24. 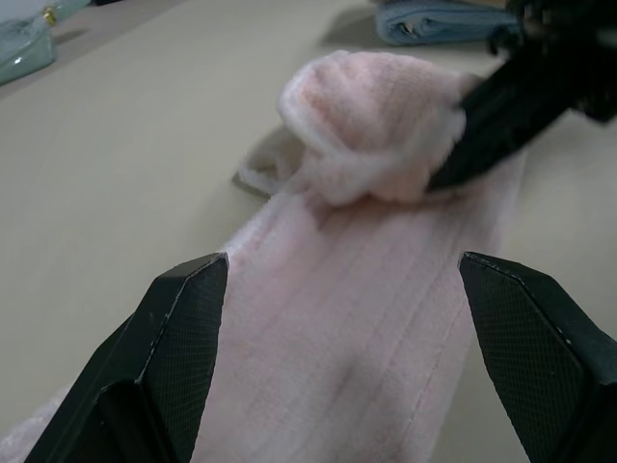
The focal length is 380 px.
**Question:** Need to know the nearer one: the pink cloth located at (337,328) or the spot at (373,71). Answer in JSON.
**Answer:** {"result": "pink cloth located at (337,328)"}

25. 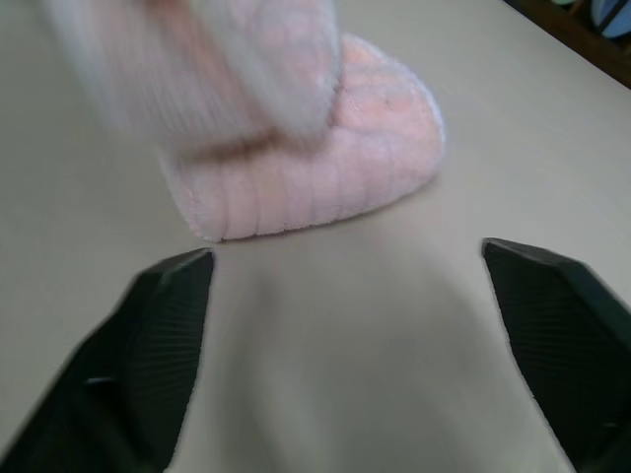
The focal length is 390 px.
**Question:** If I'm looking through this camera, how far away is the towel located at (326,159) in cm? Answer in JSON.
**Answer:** {"result_cm": 15.3}

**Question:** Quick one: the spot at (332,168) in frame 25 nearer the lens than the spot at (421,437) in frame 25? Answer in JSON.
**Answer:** {"result": false}

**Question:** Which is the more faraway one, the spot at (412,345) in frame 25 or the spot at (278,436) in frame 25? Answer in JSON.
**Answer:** {"result": "spot at (412,345) in frame 25"}

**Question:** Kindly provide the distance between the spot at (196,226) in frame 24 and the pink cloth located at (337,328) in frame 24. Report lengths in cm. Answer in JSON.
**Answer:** {"result_cm": 9.7}

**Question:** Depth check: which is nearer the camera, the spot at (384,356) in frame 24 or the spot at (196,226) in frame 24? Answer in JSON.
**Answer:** {"result": "spot at (384,356) in frame 24"}

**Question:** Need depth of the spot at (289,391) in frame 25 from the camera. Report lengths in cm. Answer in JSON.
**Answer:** {"result_cm": 12.6}

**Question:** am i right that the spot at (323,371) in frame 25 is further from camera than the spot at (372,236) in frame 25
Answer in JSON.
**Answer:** {"result": false}

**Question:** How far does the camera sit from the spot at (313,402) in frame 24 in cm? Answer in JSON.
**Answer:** {"result_cm": 12.9}

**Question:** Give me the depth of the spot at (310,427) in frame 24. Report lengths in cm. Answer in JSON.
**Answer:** {"result_cm": 12.3}

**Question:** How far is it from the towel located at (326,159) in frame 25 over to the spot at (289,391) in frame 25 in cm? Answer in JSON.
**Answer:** {"result_cm": 8.6}

